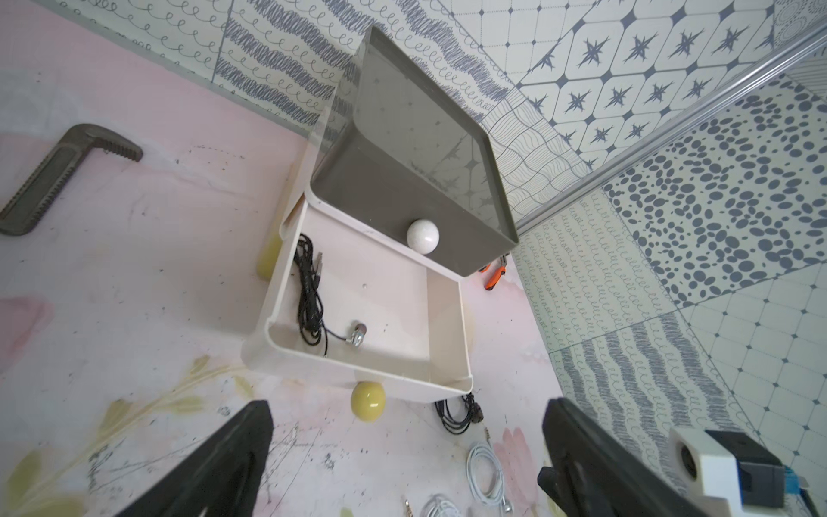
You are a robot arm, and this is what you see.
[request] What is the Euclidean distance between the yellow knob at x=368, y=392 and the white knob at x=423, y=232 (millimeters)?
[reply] 129 mm.
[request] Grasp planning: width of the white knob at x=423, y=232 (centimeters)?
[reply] 2.9 cm.
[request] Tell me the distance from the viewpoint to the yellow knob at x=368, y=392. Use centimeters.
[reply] 23.0 cm.
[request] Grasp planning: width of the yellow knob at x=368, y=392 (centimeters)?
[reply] 2.7 cm.
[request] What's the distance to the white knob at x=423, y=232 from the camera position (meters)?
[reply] 0.249 m.
